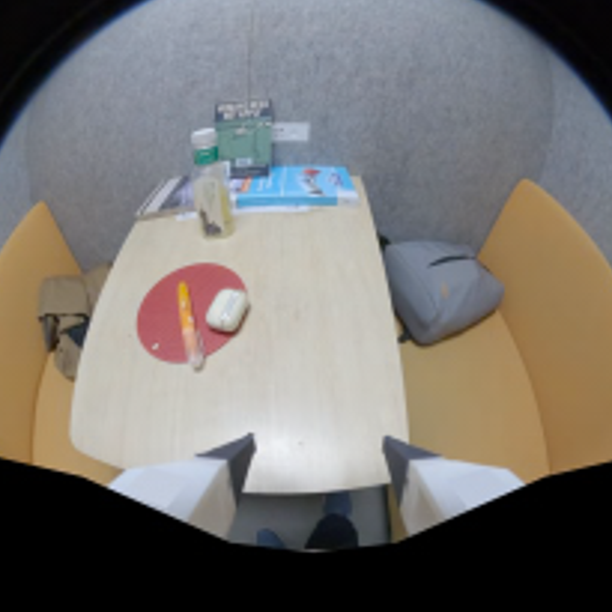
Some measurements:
Prompt: Along the viewing direction, how far away is the bottle at x=213, y=195 (mm)?
Response: 378mm

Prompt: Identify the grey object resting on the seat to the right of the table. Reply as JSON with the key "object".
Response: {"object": "backpack"}

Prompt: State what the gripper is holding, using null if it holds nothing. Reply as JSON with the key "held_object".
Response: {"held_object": null}

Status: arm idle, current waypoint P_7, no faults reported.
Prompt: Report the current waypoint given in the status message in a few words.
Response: Waypoint P_7

Prompt: Please tell me the depth of the blue booklet at x=294, y=183 as seen from the camera. Give it in mm.
Response: 549mm

Prompt: What distance is the spot at x=288, y=356 from the camera at (mm)?
Response: 303mm

Prompt: Distance from the spot at x=288, y=356 to the table at x=300, y=386 (mm)?
Response: 40mm

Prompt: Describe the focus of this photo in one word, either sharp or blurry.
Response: Blurry

